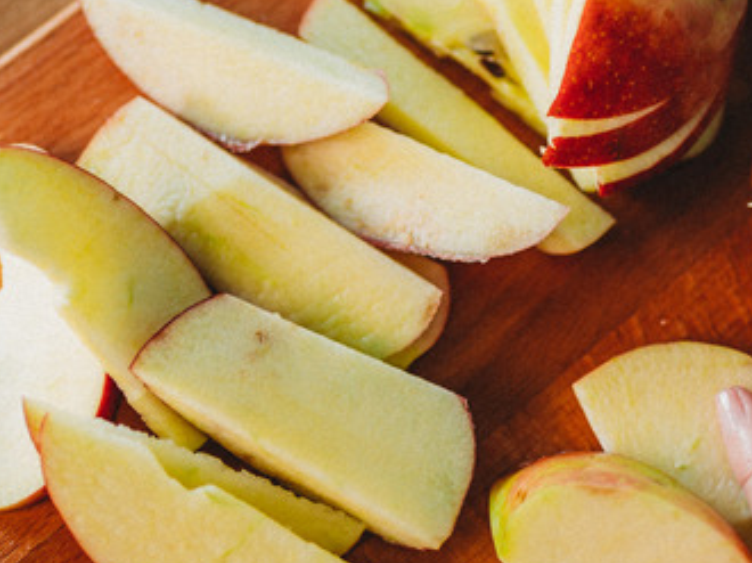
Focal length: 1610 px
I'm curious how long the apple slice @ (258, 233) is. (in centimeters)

7.3 centimeters

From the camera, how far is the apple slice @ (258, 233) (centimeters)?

31.0 centimeters

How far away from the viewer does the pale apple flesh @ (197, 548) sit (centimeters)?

29.0 centimeters

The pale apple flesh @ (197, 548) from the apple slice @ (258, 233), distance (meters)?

0.061 meters

